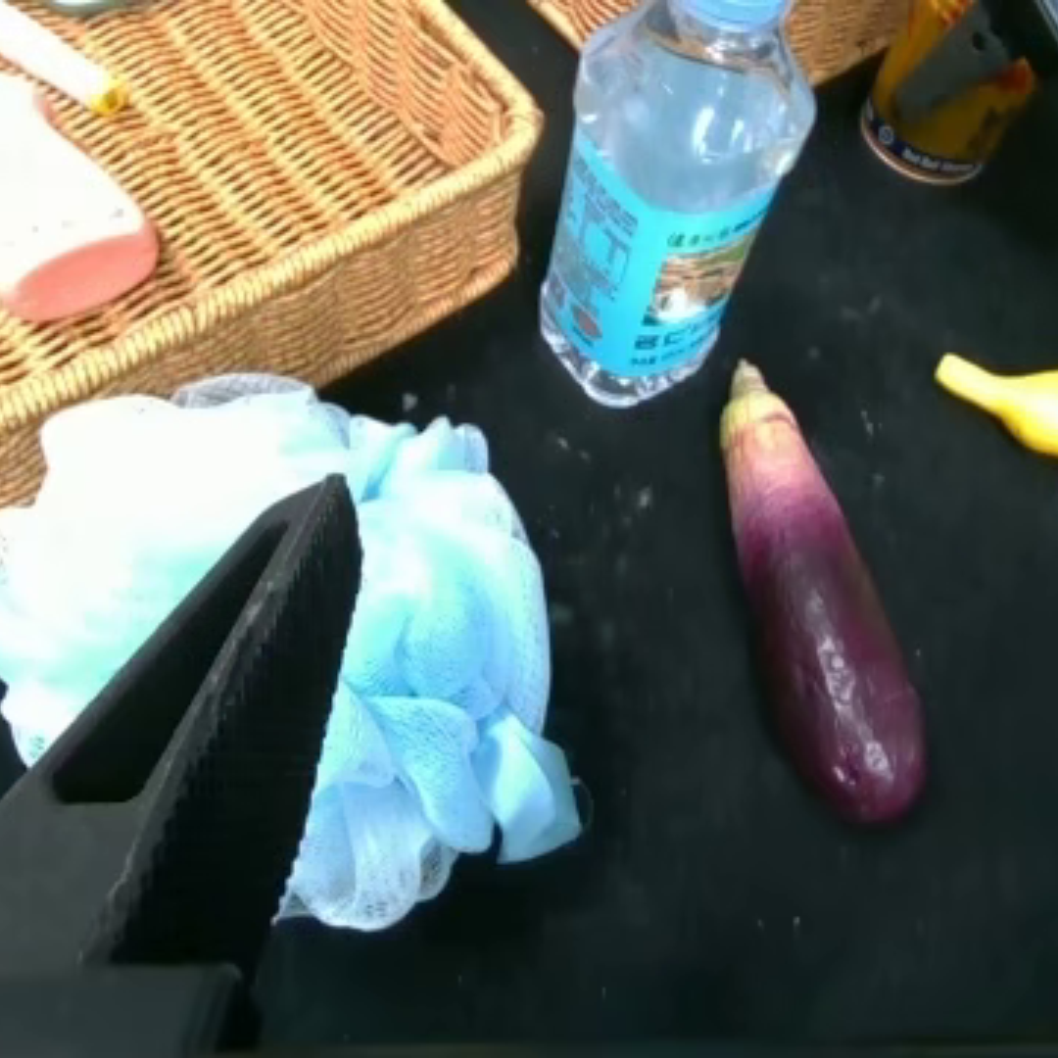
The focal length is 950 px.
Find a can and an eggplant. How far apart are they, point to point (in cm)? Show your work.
Can: pixel (953, 86), depth ≈ 37.9 cm
Eggplant: pixel (841, 695), depth ≈ 28.7 cm
Gap across the image ≈ 23.7 cm
Depth gap = 37.9 - 28.7 = 9.2 cm
Distance = √(gap across the image² + depth gap²) = √(23.7² + 9.2²) = 25.4 cm
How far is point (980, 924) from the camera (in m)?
0.294
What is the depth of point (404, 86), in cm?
36.7
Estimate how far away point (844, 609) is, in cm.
29.7
